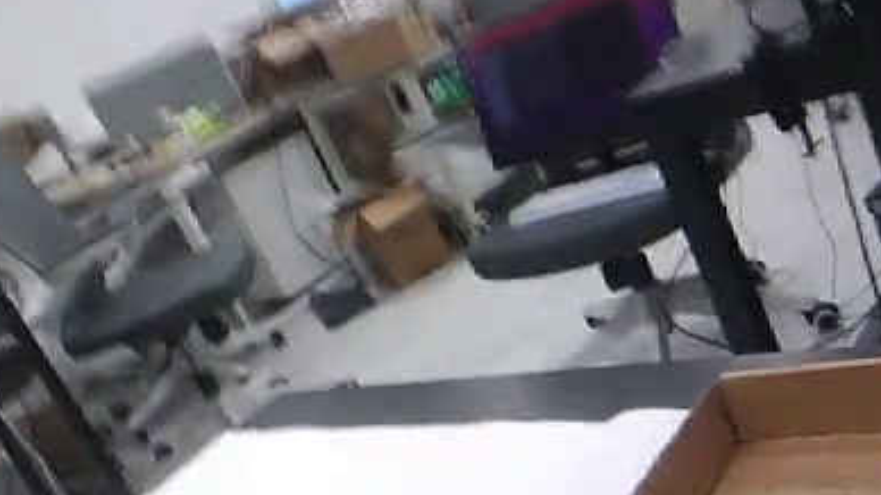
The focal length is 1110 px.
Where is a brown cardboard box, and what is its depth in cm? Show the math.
Position in the image: (400, 239)
Endpoints: (378, 199), (426, 276)
Size in pixels = √((426 - 378)² + (276 - 199)²) = 91 px
Real size ≈ 32.1 cm
Distance = focal length · real size / size in pixels = 1110 · 32.1 / 91 = 391.5 cm
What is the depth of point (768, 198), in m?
2.956
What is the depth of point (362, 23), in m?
3.681
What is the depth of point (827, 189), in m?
2.854
